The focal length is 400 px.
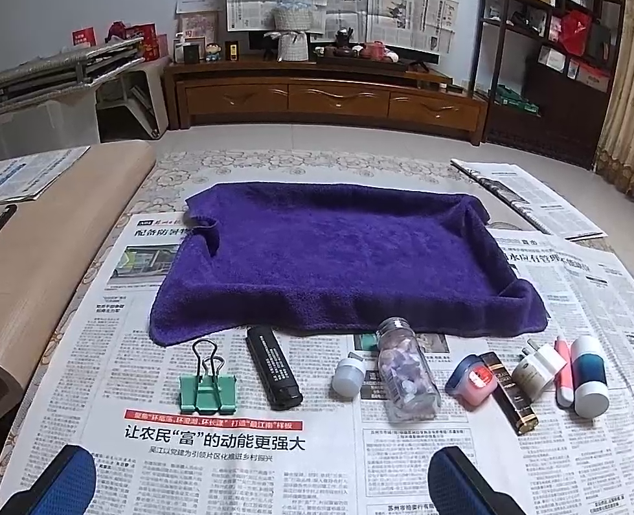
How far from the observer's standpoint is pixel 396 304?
337mm

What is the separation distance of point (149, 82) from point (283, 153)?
1.618 m

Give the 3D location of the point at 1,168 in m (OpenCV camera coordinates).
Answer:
(-0.556, -0.197, 0.550)

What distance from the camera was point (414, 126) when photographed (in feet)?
7.359

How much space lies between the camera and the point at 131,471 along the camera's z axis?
0.721 ft

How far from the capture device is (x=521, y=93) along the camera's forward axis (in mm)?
2448

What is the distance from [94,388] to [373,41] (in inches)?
90.08

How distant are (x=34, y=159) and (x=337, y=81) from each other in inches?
70.15

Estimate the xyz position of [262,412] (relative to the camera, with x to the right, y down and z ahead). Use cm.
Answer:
(-3.9, 11.2, 27.2)

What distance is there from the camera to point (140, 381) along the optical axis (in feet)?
0.928

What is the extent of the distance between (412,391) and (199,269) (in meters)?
0.213

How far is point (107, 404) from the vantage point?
0.261 meters

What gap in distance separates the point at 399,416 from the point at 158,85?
218.0 cm

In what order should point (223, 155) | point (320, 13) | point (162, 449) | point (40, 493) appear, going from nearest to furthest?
point (40, 493), point (162, 449), point (223, 155), point (320, 13)

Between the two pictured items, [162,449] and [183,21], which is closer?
[162,449]

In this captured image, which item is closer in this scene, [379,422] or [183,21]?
[379,422]

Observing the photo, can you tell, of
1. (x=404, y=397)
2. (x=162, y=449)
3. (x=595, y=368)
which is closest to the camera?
(x=162, y=449)

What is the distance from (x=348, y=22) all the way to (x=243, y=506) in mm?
2351

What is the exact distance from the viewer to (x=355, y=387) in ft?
0.927

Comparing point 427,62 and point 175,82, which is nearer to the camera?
point 175,82

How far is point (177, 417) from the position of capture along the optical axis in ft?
0.856

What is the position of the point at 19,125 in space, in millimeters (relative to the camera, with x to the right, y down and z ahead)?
(-1106, -586, 1174)

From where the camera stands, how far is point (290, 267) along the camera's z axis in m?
0.408
